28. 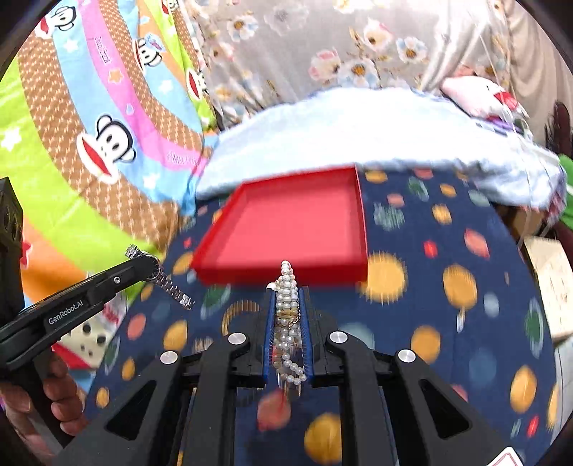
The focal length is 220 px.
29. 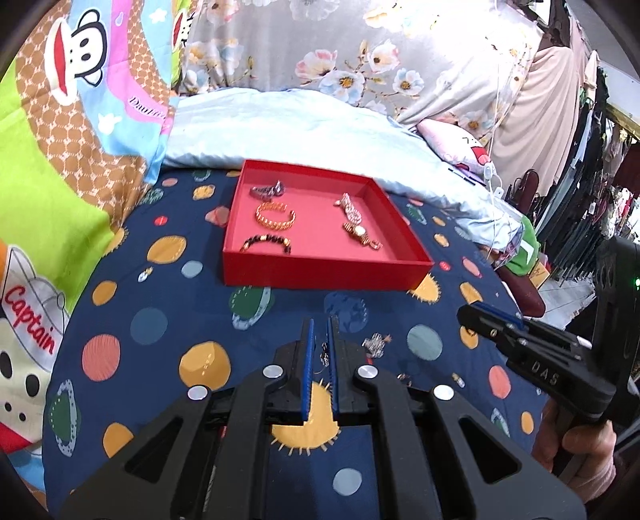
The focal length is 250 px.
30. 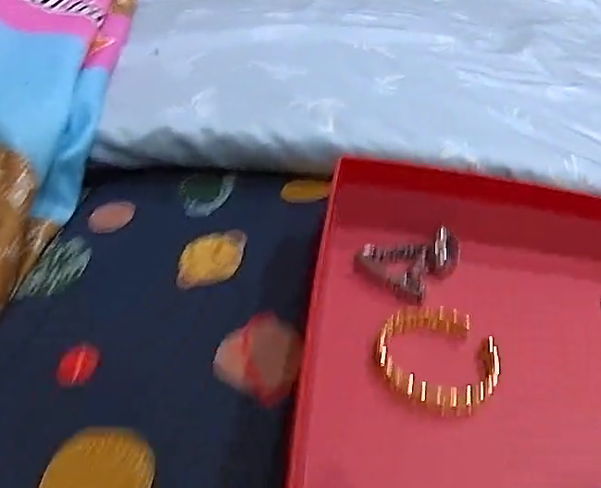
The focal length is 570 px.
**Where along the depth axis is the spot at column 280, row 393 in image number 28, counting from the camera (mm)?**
188

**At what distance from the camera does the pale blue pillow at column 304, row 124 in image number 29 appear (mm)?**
703

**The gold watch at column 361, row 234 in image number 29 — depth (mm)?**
356

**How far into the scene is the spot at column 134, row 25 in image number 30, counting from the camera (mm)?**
524

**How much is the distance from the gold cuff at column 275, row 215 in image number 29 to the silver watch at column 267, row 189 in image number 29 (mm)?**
69

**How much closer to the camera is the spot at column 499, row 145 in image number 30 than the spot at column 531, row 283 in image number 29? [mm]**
696

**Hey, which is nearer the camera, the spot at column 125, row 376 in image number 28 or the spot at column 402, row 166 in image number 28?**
spot at column 125, row 376 in image number 28

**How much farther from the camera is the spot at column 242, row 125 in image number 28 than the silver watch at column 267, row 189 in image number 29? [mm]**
545

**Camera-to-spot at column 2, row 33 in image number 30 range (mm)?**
369

